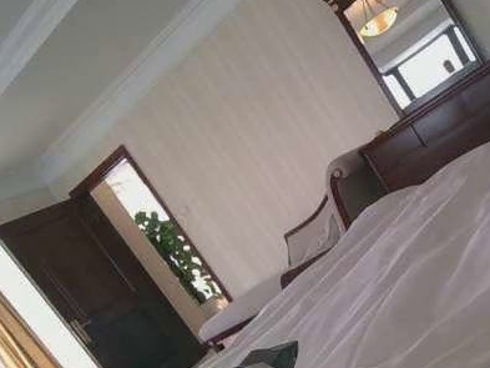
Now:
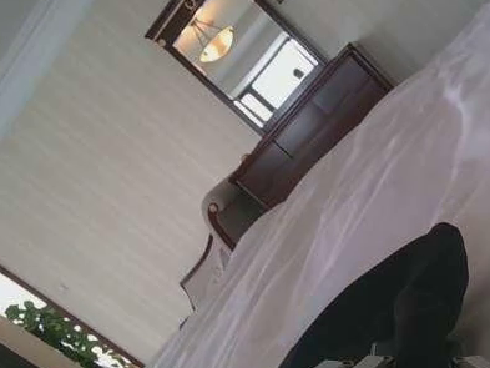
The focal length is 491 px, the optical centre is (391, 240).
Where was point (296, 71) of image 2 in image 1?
[446, 63]
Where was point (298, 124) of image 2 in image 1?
[440, 114]
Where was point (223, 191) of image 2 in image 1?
[350, 160]
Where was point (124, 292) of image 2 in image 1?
[234, 228]
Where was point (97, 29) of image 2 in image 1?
out of view
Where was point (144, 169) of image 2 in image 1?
[284, 120]
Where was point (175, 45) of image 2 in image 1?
[345, 12]
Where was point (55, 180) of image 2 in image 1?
[207, 111]
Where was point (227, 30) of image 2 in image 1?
[392, 10]
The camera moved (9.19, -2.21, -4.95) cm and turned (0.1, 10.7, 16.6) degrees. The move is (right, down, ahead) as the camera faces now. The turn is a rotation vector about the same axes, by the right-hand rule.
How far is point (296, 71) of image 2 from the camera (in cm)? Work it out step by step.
In image 1: (446, 63)
Lens distortion: small
With the camera's turn undone = (446, 63) rotated by (-0.1, -10.7, -16.6) degrees = (302, 68)
Disparity in x = 302 - 296 = 6 px, too small to triangulate
Depth by eye ≈ 328.9 cm
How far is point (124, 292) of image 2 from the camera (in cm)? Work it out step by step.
In image 1: (234, 228)
Lens distortion: small
With the camera's turn undone = (234, 228) rotated by (-0.1, -10.7, -16.6) degrees = (130, 291)
Disparity in x = 130 - 124 = 6 px, too small to triangulate
Depth by eye ≈ 396.2 cm
